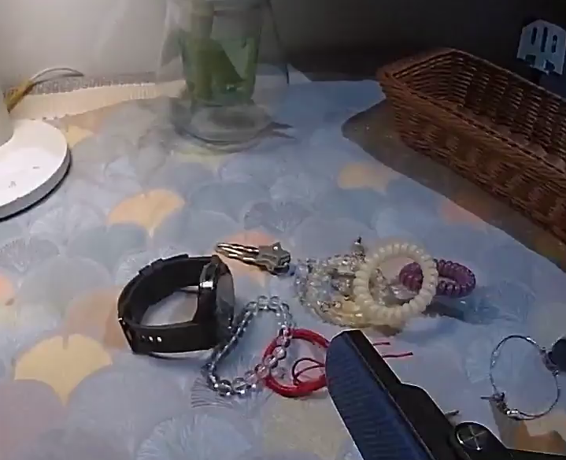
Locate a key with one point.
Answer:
[246,252]

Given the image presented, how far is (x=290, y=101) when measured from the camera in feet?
1.727

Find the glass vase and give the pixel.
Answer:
(216,51)

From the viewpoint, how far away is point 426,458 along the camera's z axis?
7.6cm

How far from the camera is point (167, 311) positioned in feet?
0.984

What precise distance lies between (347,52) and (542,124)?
26.6 centimetres

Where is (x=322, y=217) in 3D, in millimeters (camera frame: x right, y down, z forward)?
(32, -10, 386)

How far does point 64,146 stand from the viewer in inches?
15.98

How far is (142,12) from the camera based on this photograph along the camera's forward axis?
47.7 centimetres

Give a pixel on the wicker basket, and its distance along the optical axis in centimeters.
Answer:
(519, 150), 36.4 centimeters

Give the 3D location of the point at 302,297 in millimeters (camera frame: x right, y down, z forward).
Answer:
(14, 44, 318)

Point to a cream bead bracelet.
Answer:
(393, 280)

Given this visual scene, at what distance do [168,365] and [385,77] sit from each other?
32.4cm

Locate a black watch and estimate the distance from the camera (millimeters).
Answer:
[176,303], 304 millimeters

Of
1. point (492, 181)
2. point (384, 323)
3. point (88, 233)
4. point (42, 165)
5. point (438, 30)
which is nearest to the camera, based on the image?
point (384, 323)

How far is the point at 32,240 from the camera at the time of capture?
33.1 cm

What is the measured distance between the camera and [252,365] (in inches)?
10.84

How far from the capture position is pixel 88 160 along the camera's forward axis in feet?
1.380

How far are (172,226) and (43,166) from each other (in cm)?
13.5

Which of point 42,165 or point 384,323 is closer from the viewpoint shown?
point 384,323

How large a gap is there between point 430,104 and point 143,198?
0.261 meters

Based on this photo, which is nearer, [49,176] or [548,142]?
[49,176]

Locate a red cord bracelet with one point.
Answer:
[295,358]
